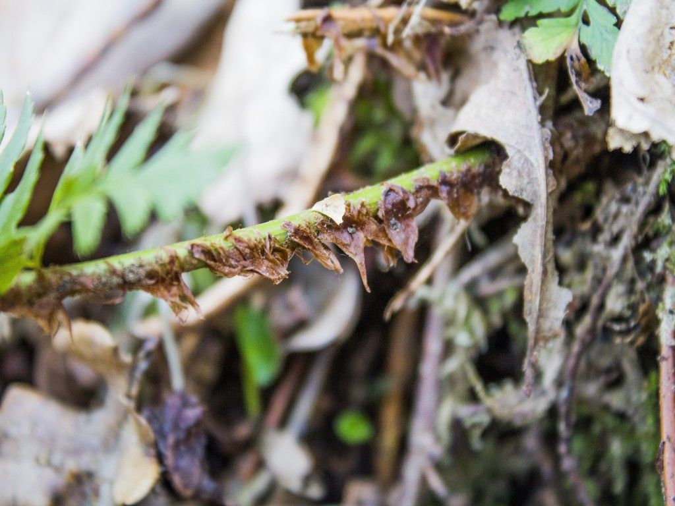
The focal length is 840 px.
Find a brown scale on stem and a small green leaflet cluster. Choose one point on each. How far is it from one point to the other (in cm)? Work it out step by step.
Brown scale on stem: pixel (245, 257), depth ~ 8.9 cm
Small green leaflet cluster: pixel (256, 354), depth ~ 13.6 cm
Difference in the image plane ~ 1.6 cm
Depth difference = 13.6 - 8.9 = 4.7 cm
Straight-line distance = sqrt(difference in the image plane**2 + depth difference**2) = sqrt(1.6**2 + 4.7**2) = 5.0 cm
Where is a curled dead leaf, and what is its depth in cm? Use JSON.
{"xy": [517, 169], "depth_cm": 9.3}
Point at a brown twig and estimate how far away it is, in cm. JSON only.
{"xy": [396, 393], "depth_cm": 14.0}
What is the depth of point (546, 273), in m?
0.094
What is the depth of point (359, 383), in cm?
14.2
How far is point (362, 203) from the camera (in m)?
0.090
